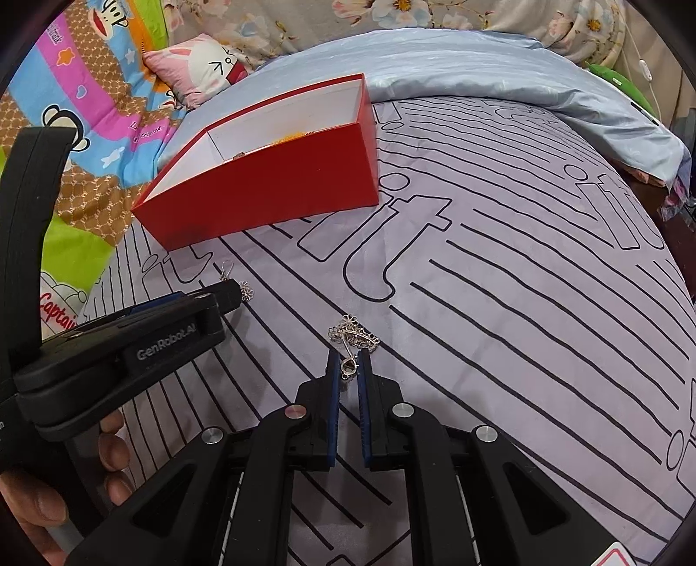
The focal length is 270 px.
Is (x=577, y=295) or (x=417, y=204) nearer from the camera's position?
(x=577, y=295)

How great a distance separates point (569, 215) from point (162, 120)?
0.828m

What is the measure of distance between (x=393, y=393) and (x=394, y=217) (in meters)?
0.128

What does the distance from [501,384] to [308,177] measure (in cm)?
16.9

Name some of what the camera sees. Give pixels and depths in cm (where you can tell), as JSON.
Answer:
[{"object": "silver filigree chain", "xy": [353, 337]}, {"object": "bedsheet", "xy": [500, 305], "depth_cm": 12.8}]

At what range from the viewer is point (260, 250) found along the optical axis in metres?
0.196

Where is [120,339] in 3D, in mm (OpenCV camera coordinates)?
(-67, 14, 57)

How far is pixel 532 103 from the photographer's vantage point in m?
0.263

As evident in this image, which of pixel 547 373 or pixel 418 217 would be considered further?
pixel 418 217

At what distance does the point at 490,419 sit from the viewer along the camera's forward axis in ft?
0.330

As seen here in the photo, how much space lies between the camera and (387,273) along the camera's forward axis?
157 mm

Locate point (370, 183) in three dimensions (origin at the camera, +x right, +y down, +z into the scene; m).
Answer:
(0.014, -0.074, 0.173)

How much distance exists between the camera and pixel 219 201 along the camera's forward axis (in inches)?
7.34

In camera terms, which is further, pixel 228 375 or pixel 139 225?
pixel 139 225

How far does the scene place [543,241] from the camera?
5.46 inches

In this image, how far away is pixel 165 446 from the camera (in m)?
0.127

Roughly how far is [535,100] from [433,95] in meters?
0.167

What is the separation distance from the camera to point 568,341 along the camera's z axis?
10.5cm
